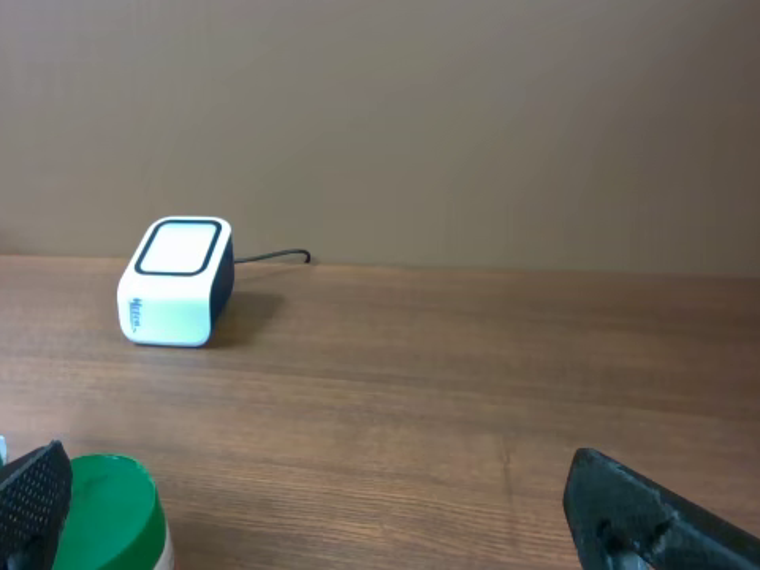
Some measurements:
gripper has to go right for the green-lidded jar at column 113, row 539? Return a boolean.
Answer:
false
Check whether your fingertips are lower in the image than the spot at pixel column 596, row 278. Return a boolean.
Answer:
true
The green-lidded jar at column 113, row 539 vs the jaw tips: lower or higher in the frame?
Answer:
lower
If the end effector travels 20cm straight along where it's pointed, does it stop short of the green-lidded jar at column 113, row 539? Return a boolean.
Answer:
false
